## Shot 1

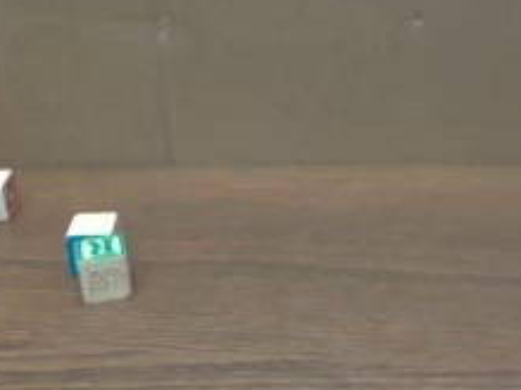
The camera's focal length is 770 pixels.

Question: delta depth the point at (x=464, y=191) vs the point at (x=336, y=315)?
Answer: 5.4 inches

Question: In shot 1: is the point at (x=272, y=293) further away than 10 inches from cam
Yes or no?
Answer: yes

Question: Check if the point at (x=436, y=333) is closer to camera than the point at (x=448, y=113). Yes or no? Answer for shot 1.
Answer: yes

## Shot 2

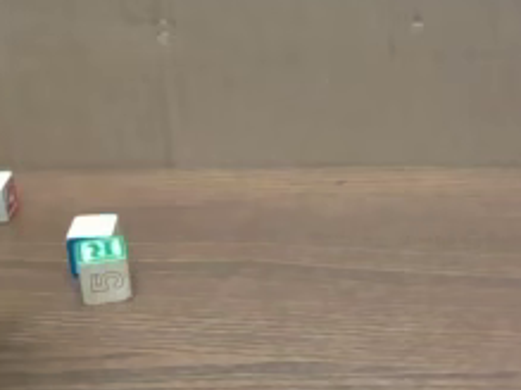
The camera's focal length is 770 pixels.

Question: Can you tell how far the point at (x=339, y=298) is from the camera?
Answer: 18.2 inches

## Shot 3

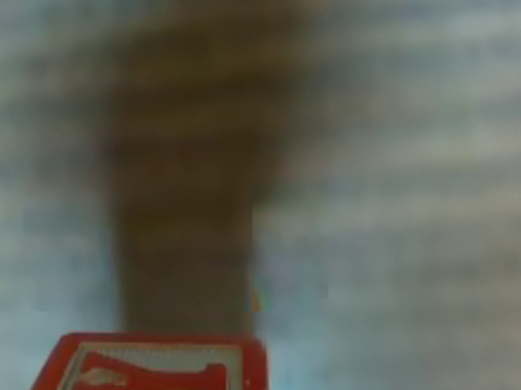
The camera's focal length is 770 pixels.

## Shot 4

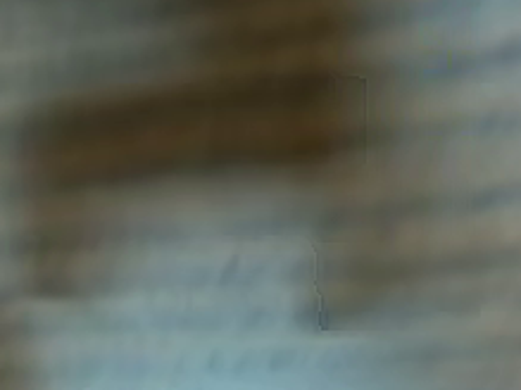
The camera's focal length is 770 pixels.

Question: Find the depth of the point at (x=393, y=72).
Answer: 4.0 inches

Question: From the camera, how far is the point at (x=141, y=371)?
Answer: 4.6 inches

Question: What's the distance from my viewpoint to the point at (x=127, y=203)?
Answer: 4.3 inches

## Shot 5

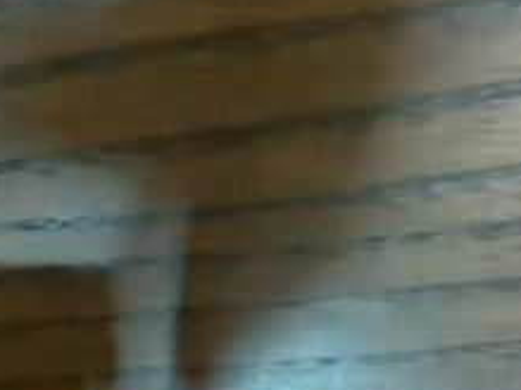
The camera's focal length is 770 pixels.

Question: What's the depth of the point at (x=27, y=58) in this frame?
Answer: 3.1 inches

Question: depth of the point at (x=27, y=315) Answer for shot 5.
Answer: 3.7 inches

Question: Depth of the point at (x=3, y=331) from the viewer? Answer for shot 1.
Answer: 17.3 inches

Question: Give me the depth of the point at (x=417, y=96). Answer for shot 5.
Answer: 3.3 inches

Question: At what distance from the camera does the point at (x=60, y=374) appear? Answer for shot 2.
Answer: 16.0 inches

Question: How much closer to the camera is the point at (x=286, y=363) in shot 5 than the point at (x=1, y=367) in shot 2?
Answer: 12.3 inches

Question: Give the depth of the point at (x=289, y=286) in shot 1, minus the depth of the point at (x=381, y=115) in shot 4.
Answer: 14.6 inches

